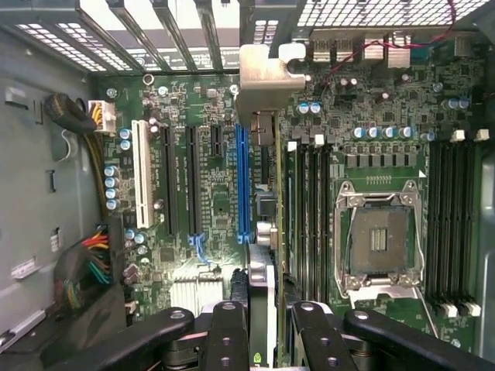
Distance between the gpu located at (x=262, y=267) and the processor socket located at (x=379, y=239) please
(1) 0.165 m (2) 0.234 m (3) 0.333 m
(1) 0.165 m
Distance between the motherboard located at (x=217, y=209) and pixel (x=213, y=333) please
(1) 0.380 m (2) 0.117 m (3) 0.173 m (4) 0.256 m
(3) 0.173 m
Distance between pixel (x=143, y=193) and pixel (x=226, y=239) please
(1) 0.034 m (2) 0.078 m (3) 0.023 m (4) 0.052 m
(2) 0.078 m
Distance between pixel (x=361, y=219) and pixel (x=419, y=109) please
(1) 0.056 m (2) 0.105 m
(2) 0.105 m
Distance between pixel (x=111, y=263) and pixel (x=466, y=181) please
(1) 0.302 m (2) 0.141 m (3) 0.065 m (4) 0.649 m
(1) 0.302 m
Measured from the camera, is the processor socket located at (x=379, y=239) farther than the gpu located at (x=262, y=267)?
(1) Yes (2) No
(1) Yes
